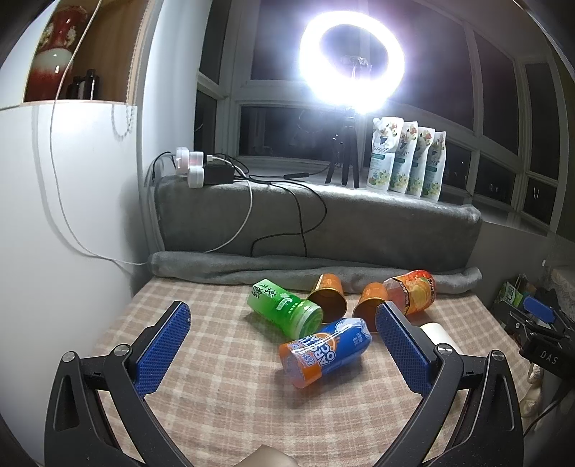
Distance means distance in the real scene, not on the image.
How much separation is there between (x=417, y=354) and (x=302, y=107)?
1.208m

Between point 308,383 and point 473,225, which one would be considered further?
point 473,225

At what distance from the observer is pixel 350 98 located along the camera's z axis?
1.411ft

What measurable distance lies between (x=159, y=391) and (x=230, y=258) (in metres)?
0.298

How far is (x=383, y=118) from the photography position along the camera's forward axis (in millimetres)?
541

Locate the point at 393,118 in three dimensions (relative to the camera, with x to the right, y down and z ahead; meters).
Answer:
(0.311, -0.342, 0.504)

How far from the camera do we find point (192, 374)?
0.806 ft

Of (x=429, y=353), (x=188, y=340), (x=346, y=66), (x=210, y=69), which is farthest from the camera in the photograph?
(x=210, y=69)

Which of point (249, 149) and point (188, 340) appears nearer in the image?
point (188, 340)

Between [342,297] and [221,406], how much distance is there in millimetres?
251

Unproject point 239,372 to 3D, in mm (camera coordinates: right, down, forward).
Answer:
(-61, 185, 263)

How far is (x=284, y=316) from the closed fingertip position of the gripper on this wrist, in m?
0.201

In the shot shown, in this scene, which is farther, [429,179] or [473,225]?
[429,179]

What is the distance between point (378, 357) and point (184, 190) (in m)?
0.487

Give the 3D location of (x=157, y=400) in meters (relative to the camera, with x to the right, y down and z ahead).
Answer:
(-0.162, 0.208, 0.193)

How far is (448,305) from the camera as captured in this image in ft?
1.293

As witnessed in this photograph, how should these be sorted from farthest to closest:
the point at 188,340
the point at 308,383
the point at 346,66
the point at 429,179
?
the point at 429,179 → the point at 346,66 → the point at 188,340 → the point at 308,383

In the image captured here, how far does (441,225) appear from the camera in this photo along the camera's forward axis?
1.422ft

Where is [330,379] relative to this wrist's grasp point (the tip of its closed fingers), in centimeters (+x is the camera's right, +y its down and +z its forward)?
(6.5, 16.2, 13.0)

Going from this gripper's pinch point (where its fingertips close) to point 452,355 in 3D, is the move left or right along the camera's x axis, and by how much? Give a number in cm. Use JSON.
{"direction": "right", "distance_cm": 6.2}

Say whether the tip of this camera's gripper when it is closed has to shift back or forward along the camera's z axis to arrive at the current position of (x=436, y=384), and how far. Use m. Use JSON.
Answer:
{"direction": "back", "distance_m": 0.086}

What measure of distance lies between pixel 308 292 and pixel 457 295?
0.396 metres

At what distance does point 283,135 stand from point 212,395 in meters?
1.183

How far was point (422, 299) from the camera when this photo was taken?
34.2cm

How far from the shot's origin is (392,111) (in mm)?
972

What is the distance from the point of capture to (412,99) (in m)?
0.939

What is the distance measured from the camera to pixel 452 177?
1119 mm
